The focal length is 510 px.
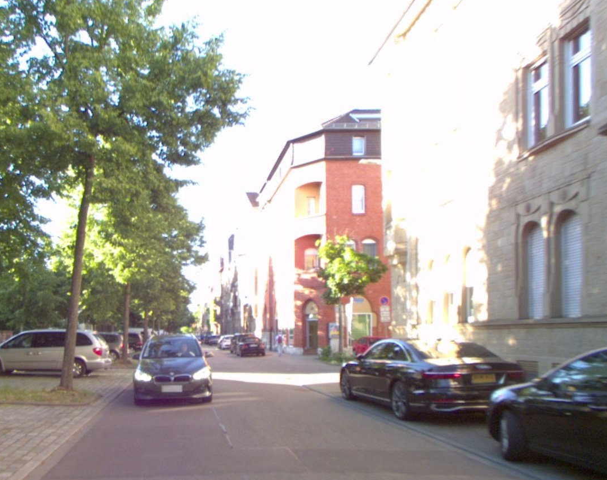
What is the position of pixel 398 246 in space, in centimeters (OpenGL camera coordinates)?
(302, -34, -1921)

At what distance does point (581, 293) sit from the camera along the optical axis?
11.4 meters

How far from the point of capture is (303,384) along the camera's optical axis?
1720cm

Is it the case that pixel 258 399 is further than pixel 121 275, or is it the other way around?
pixel 121 275

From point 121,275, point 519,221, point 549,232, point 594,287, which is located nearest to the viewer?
point 594,287

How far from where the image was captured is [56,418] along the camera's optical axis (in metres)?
8.91

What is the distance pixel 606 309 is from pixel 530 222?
9.09 ft

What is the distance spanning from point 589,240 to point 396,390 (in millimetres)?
4418

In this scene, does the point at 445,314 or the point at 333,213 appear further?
the point at 333,213

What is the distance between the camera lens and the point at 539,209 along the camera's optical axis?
1239 cm

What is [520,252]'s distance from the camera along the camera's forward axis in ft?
42.4

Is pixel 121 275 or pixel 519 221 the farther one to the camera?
pixel 121 275

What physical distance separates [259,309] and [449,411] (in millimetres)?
45172

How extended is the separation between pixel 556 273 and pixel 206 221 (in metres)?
15.6

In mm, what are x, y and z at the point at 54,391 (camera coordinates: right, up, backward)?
(-7078, -4209, -13076)

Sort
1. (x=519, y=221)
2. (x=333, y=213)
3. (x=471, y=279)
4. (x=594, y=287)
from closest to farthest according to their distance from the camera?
(x=594, y=287), (x=519, y=221), (x=471, y=279), (x=333, y=213)

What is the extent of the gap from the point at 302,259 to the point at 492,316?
24.0m

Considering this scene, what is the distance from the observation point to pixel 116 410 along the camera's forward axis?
10542 millimetres

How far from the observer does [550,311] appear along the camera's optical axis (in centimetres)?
1174

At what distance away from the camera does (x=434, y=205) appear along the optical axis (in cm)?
1777

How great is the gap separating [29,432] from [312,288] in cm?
2876

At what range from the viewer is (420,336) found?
17889 mm

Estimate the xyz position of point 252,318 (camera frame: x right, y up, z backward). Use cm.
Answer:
(-584, -853, -5658)
